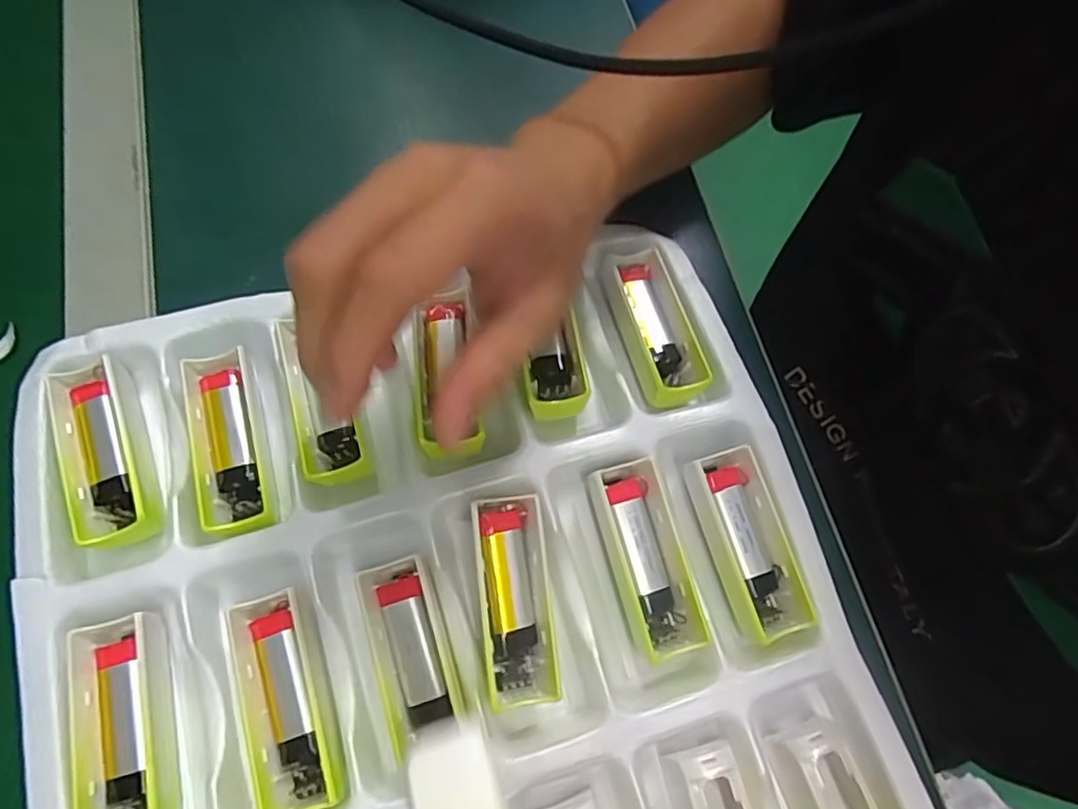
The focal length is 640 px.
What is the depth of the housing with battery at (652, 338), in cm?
31.0
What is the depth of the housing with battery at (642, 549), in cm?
27.1
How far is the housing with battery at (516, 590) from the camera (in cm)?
25.6
